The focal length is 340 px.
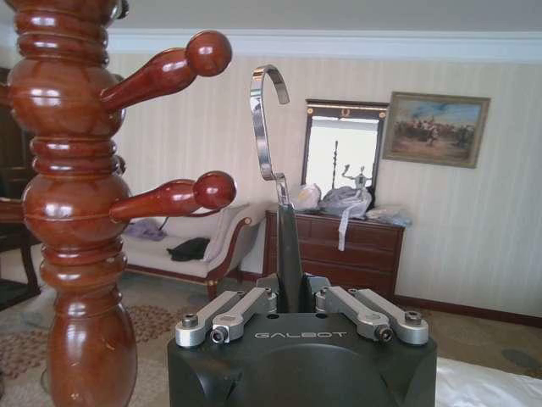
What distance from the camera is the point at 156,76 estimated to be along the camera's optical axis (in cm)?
23.3

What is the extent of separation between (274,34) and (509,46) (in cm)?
204.0

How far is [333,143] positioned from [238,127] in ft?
3.212

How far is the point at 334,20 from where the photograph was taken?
280.6 cm

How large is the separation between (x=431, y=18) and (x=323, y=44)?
0.924 m

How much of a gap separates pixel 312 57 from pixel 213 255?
206.0 centimetres

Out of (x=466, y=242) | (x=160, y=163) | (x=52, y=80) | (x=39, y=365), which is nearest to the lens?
(x=52, y=80)

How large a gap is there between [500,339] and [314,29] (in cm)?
316.9

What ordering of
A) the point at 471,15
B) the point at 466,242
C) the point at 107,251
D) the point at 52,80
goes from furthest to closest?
the point at 466,242, the point at 471,15, the point at 107,251, the point at 52,80

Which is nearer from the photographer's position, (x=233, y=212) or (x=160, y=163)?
(x=233, y=212)

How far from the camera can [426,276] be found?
127.57 inches

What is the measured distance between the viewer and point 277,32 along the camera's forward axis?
3157mm

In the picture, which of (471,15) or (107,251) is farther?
(471,15)

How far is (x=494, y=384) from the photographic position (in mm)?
1244

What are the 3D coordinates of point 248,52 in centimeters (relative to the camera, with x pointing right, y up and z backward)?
(-24.0, 153.7, -327.1)

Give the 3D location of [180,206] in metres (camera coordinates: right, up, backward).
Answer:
(-0.072, 0.001, -0.260)

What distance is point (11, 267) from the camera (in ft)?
11.029

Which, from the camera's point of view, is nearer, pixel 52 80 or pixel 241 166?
pixel 52 80

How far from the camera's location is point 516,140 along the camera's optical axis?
289.7cm

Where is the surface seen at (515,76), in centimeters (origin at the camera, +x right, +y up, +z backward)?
(207.0, 112.4, -282.5)

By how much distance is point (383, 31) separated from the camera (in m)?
2.955

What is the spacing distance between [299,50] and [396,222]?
1.843 metres

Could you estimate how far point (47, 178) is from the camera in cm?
27.2
